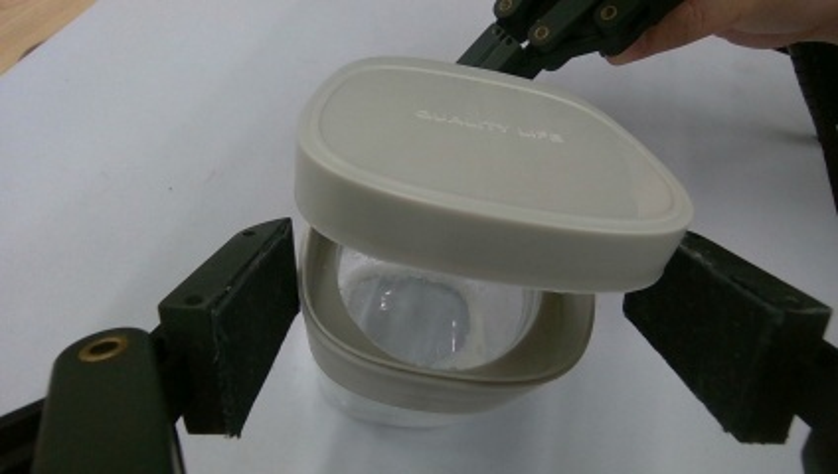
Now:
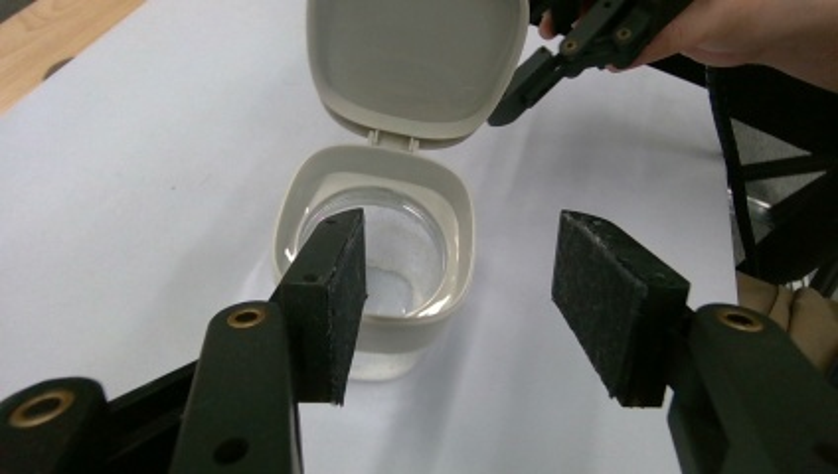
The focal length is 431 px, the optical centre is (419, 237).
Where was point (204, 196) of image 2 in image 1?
[208, 197]
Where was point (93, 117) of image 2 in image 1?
[75, 106]
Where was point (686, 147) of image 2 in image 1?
[768, 129]
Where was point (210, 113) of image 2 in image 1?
[214, 99]
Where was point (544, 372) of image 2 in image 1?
[632, 409]
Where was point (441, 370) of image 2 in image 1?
[507, 410]
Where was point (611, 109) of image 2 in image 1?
[677, 88]
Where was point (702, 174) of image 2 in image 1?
[791, 161]
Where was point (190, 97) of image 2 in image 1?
[190, 81]
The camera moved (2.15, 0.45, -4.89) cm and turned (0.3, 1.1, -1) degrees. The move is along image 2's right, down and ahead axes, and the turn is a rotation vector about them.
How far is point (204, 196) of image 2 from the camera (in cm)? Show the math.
In image 1: (208, 197)
Lens distortion: small
With the camera's turn undone = (208, 197) rotated by (-0.3, -1.1, 1) degrees = (198, 195)
Shift in x = 198 - 204 = -6 px, too small to triangulate
Depth by eye ≈ 26.7 cm
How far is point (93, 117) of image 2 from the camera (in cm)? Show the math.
In image 1: (75, 106)
Lens distortion: small
With the camera's turn undone = (75, 106) rotated by (-0.3, -1.1, 1) degrees = (64, 100)
Shift in x = 64 - 93 = -29 px
Pixels from centre = 64 - 419 = -355 px
Depth = (focal length * move right - pixels from centre * move ahead) / shift = (431 * 2.15 - (-355) * (-4.89)) / (-29) = (926.65 - 1735.95) / (-29) = -809.3 / (-29) = 27.9 cm
